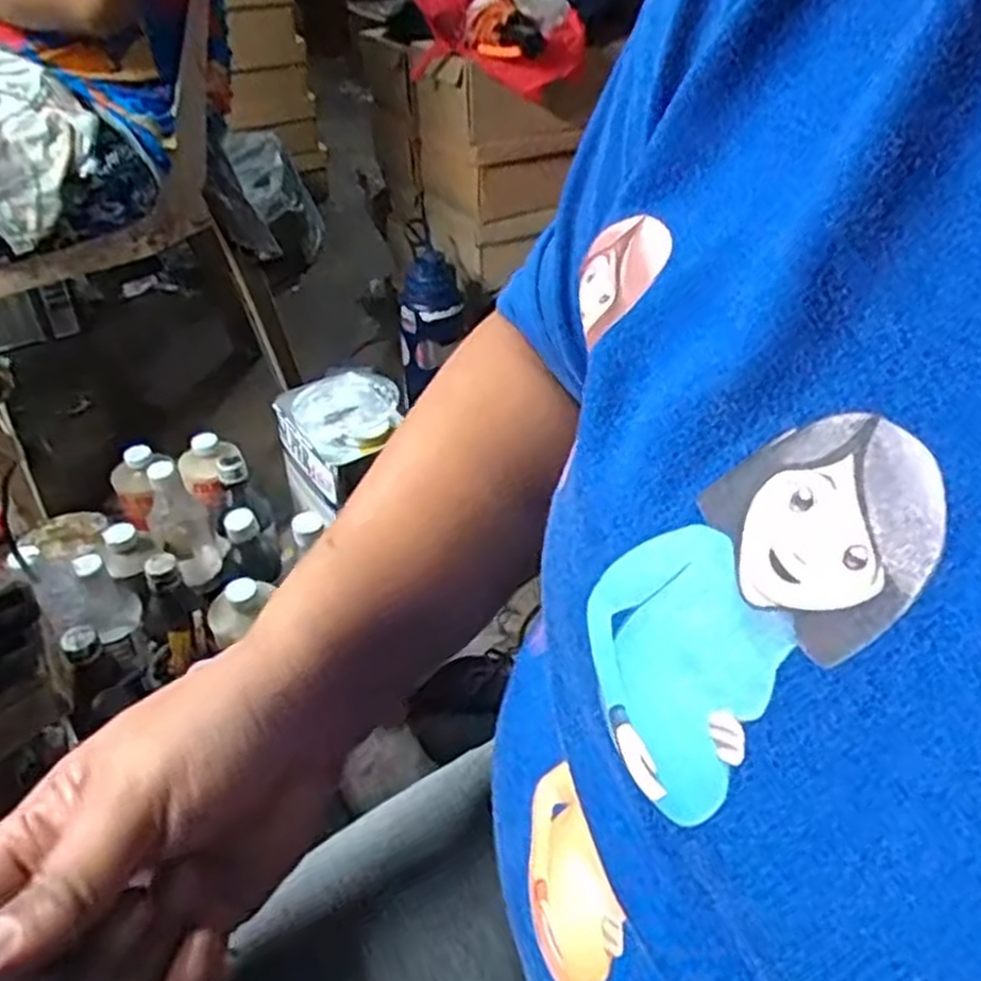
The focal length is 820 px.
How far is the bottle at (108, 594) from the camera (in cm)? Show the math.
Edge pixels: (93, 552), (128, 630)
Real size: about 8.3 cm
Size in pixels = sqrt((128 - 93)^2 + (630 - 552)^2) = 85 px
Distance = focal length * real size / size in pixels = 820 * 8.3 / 85 = 80.1 cm
